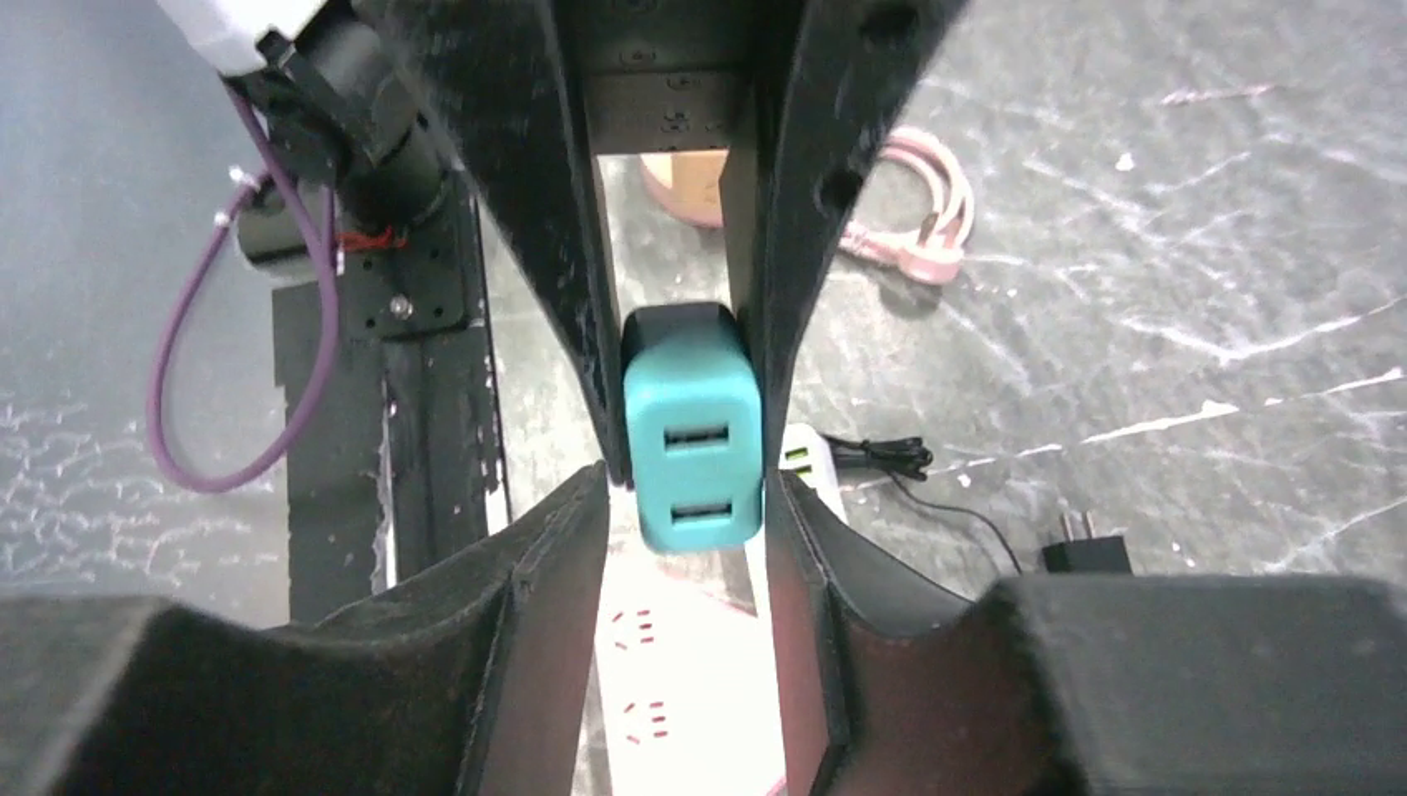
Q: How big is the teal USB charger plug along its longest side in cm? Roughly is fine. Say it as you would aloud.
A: five centimetres
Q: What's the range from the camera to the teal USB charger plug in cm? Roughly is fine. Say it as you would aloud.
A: fourteen centimetres
